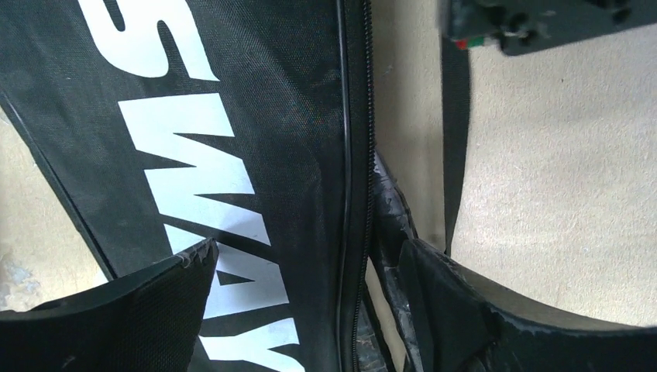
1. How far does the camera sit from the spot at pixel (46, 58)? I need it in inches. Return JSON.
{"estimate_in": 5.1}
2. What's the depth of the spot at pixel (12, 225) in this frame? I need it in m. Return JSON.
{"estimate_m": 0.230}
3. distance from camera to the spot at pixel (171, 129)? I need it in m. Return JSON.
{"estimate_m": 0.137}
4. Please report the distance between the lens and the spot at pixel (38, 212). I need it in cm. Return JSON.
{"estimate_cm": 22.2}
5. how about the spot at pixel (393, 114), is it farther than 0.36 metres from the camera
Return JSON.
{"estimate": false}
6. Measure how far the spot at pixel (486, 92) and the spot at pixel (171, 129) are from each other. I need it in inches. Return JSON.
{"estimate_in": 5.5}
